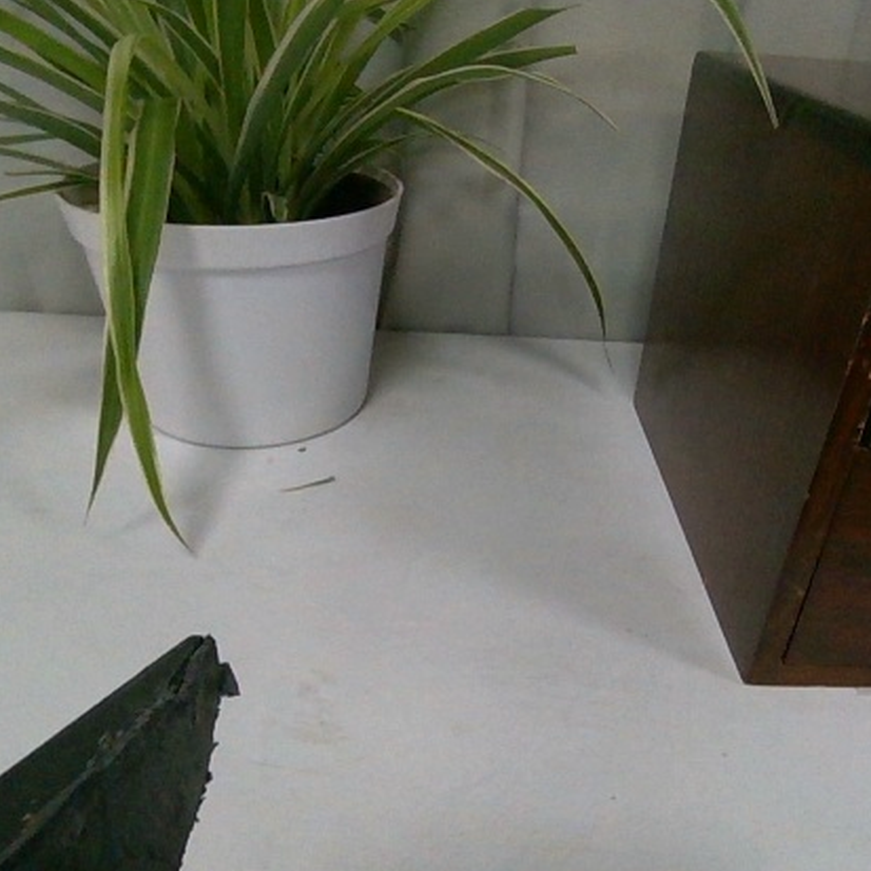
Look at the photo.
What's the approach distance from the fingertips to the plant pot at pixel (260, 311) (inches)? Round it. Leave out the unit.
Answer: 13
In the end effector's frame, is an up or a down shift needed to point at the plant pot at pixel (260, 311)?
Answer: down
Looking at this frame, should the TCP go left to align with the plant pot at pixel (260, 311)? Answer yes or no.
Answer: yes
